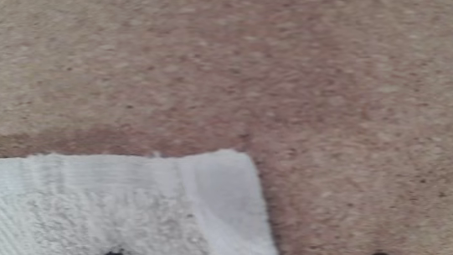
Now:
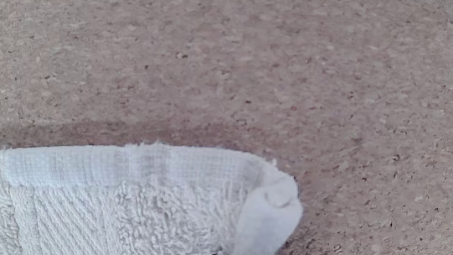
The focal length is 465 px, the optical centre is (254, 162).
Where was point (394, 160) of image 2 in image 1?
[290, 155]
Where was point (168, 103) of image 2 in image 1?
[64, 114]
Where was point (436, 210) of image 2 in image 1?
[350, 205]
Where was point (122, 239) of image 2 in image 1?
[39, 242]
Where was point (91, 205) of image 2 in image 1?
[10, 212]
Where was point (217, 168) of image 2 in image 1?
[106, 173]
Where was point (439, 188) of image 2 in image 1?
[349, 182]
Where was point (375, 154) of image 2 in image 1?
[267, 150]
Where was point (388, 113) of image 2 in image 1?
[275, 105]
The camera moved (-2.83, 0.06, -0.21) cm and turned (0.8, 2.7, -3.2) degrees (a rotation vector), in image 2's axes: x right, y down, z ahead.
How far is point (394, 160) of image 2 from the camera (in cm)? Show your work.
In image 1: (290, 155)
Lens distortion: too large to triangulate
Estimated depth ~ 10.0 cm
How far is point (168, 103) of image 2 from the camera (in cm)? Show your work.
In image 1: (64, 114)
Lens distortion: too large to triangulate
Estimated depth ~ 9.5 cm
